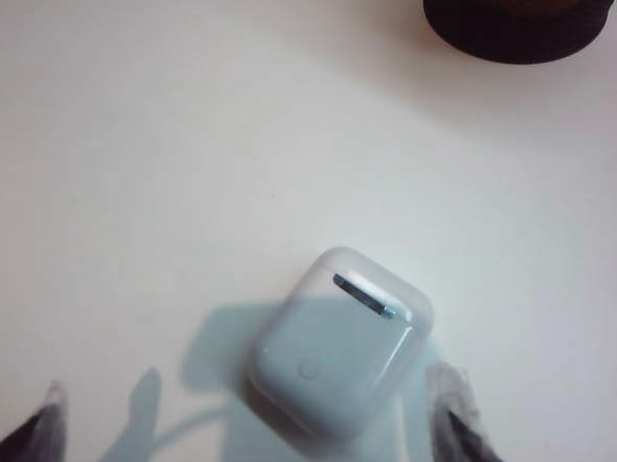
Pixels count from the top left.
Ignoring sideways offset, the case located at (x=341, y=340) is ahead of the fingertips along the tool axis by 1.6 in.
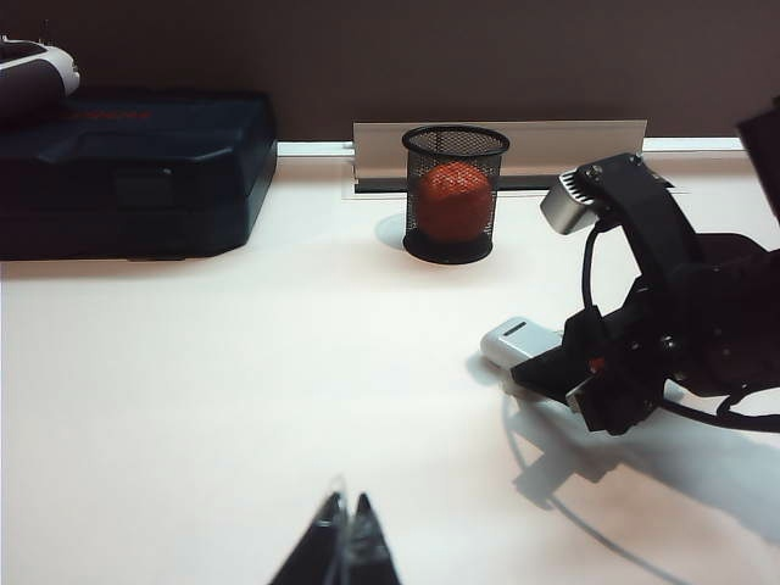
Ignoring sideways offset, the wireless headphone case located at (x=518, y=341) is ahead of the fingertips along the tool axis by 9.0 in.
